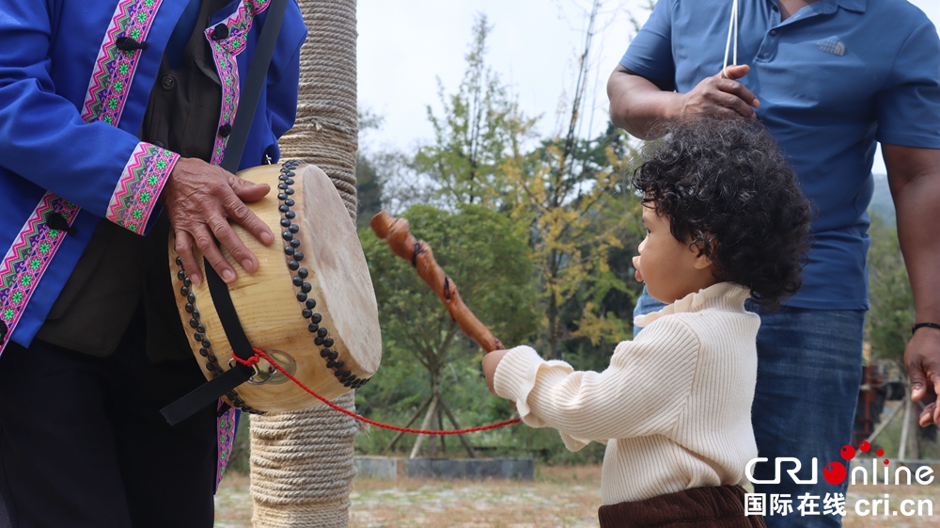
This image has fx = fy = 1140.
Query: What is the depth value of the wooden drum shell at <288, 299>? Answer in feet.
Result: approx. 4ft
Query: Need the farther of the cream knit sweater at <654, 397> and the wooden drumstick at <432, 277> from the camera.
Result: the wooden drumstick
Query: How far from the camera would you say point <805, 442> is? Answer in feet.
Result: approx. 5ft
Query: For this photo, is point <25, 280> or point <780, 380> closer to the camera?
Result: point <25, 280>
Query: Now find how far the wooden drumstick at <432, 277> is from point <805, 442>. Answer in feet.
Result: approx. 2ft
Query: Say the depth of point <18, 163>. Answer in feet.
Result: approx. 4ft
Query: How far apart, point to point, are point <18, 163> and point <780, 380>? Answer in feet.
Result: approx. 3ft
